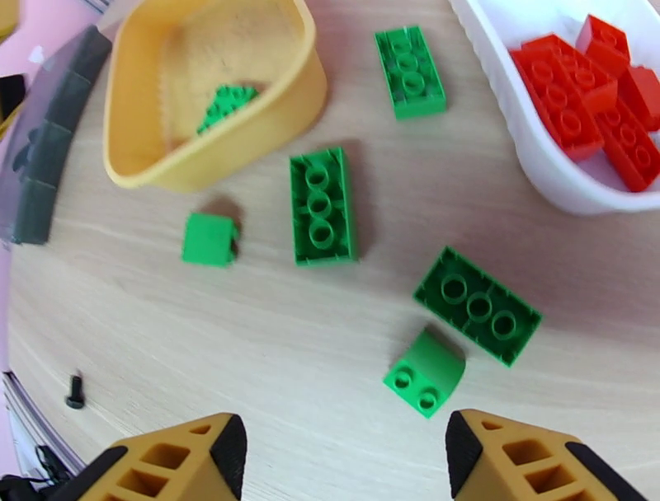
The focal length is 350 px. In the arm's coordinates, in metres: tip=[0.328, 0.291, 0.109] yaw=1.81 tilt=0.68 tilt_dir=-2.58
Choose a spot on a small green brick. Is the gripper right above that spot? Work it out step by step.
Small green brick: at (429, 371)
Spot straight below the gripper: (383, 384)
Error right in the image ≈ 0.022 m
Error up in the image ≈ 0.006 m
Image right, in the arm's axes = (cos(yaw), sin(yaw)) = (cos(1.81), sin(1.81)) = (-0.237, 0.972)
Image up, in the arm's axes = (-sin(yaw), cos(yaw)) = (-0.972, -0.237)
Move = error right × image right + error up × image up = 0.022 × (-0.237, 0.972) + 0.006 × (-0.972, -0.237) = (-0.011, 0.020) m
New position = tip + move = (0.328, 0.291) + (-0.011, 0.020) = (0.317, 0.311) m
Length of the move = √((-0.011)² + 0.020²) = 0.023 m
Lined up (within 0.02 m)? 0.023 ≥ 0.02, so no
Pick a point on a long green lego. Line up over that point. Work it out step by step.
Long green lego: at (408, 67)
Spot straight below the gripper: (383, 384)
Error right in the image ≈ 0.023 m
Error up in the image ≈ 0.180 m
Image right, in the arm's axes = (cos(yaw), sin(yaw)) = (cos(1.81), sin(1.81)) = (-0.237, 0.972)
Image up, in the arm's axes = (-sin(yaw), cos(yaw)) = (-0.972, -0.237)
Move = error right × image right + error up × image up = 0.023 × (-0.237, 0.972) + 0.180 × (-0.972, -0.237) = (-0.180, -0.020) m
New position = tip + move = (0.328, 0.291) + (-0.180, -0.020) = (0.148, 0.271) m
Length of the move = √((-0.180)² + (-0.020)²) = 0.181 m
Lined up already (within 0.02 m)? 0.181 ≥ 0.02, so no
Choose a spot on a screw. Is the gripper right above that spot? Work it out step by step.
Screw: at (74, 400)
Spot straight below the gripper: (383, 384)
Error right in the image ≈ -0.306 m
Error up in the image ≈ -0.065 m
Image right, in the arm's axes = (cos(yaw), sin(yaw)) = (cos(1.81), sin(1.81)) = (-0.237, 0.972)
Image up, in the arm's axes = (-sin(yaw), cos(yaw)) = (-0.972, -0.237)
Move = error right × image right + error up × image up = -0.306 × (-0.237, 0.972) + (-0.065) × (-0.972, -0.237) = (0.136, -0.282) m
New position = tip + move = (0.328, 0.291) + (0.136, -0.282) = (0.464, 0.009) m
Length of the move = √(0.136² + (-0.282)²) = 0.313 m
Lined up (within 0.02 m)? 0.313 ≥ 0.02, so no
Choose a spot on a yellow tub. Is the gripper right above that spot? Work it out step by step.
Yellow tub: at (180, 49)
Spot straight below the gripper: (383, 384)
Error right in the image ≈ -0.186 m
Error up in the image ≈ 0.284 m
Image right, in the arm's axes = (cos(yaw), sin(yaw)) = (cos(1.81), sin(1.81)) = (-0.237, 0.972)
Image up, in the arm's axes = (-sin(yaw), cos(yaw)) = (-0.972, -0.237)
Move = error right × image right + error up × image up = -0.186 × (-0.237, 0.972) + 0.284 × (-0.972, -0.237) = (-0.232, -0.248) m
New position = tip + move = (0.328, 0.291) + (-0.232, -0.248) = (0.096, 0.043) m
Length of the move = √((-0.232)² + (-0.248)²) = 0.340 m
Lined up (within 0.02 m)? 0.340 ≥ 0.02, so no
